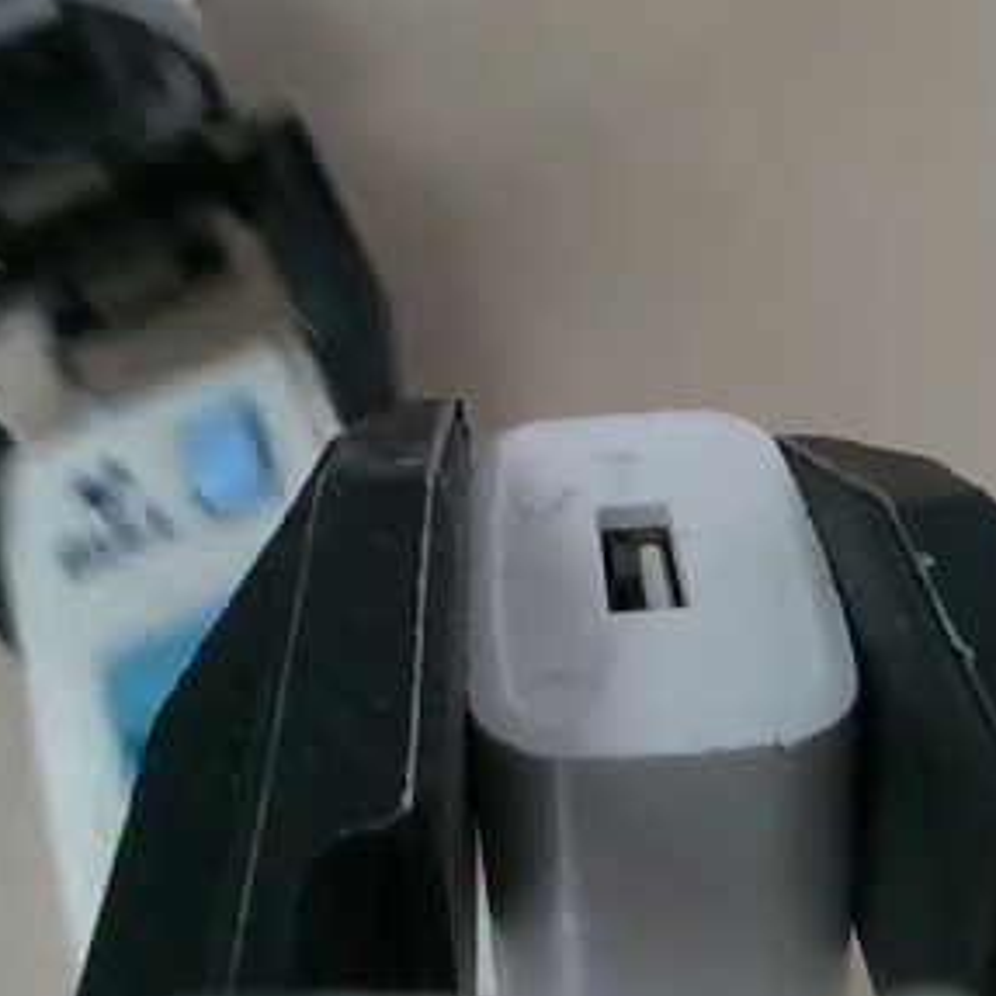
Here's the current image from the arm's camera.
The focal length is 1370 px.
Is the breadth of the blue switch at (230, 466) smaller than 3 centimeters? yes
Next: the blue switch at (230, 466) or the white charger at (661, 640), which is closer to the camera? the white charger
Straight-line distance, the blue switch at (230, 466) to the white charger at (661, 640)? 0.152 meters
